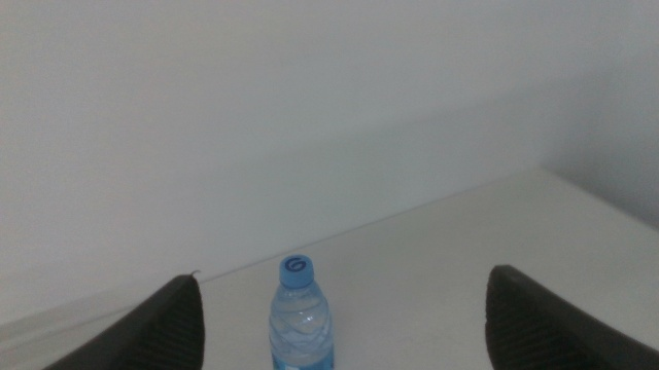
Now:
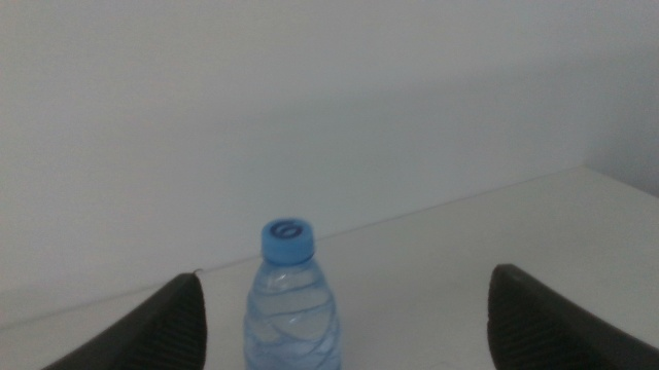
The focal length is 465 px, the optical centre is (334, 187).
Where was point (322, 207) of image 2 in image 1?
[322, 217]
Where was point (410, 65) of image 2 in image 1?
[387, 108]
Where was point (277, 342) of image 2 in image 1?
[292, 334]
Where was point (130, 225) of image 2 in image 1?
[179, 242]
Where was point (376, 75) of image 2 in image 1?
[360, 118]
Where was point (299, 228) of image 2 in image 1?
[303, 263]
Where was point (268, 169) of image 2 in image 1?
[279, 194]
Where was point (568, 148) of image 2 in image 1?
[528, 154]
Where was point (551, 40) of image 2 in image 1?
[506, 74]
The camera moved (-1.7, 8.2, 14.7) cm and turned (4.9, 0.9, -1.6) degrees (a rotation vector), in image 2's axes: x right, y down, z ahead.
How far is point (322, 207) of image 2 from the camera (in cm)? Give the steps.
Match in image 1: (322, 217)
Lens distortion: small
With the camera's turn undone = (322, 217) rotated by (-4.9, -0.9, 1.6) degrees = (313, 257)
Disparity in y = 257 − 207 = 50 px
Pixels from centre = 257 − 187 = 70 px
Depth = (focal length × move down − pixels from centre × move ahead) / disparity = (465 × 8.2 − 70 × 14.7) / 50 = (3813 − 1029) / 50 = 2784 / 50 = 55.7 cm
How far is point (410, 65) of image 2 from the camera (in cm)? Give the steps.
Match in image 1: (387, 108)
Lens distortion: small
With the camera's turn undone = (387, 108) rotated by (-4.9, -0.9, 1.6) degrees = (381, 150)
Disparity in y = 150 − 65 = 85 px
Pixels from centre = 150 − 187 = -37 px
Depth = (focal length × move down − pixels from centre × move ahead) / disparity = (465 × 8.2 − (-37) × 14.7) / 85 = (3813 − (-543.9)) / 85 = 4356.9 / 85 = 51.3 cm
